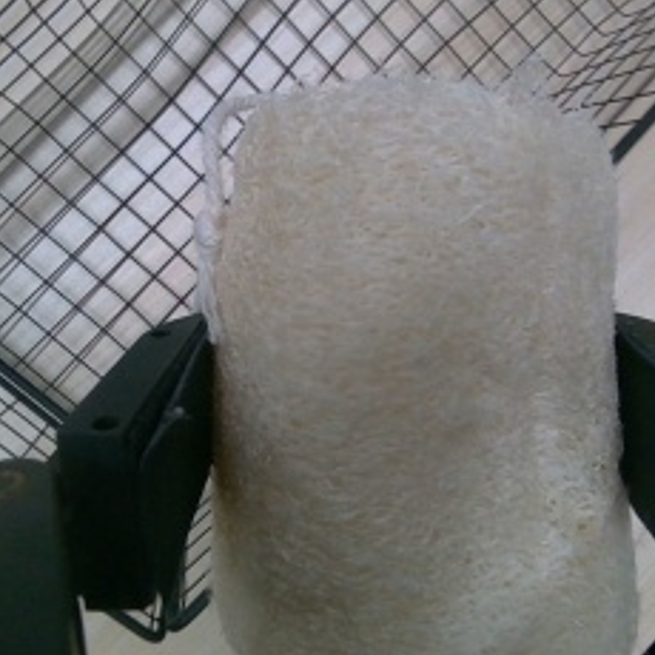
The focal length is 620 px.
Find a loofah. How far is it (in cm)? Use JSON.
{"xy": [414, 388], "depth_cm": 7.6}
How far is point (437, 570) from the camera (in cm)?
7.7
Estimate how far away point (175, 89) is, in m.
0.218
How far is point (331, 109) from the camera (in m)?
0.078
